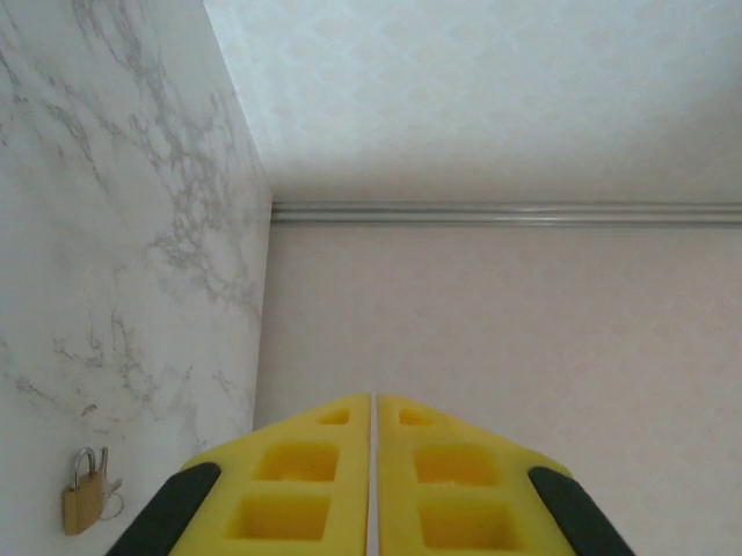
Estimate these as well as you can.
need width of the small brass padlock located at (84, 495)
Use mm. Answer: Approx. 21 millimetres
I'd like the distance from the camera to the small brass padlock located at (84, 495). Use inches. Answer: Approx. 9.8 inches
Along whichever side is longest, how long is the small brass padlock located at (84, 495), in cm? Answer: Approx. 4.3 centimetres
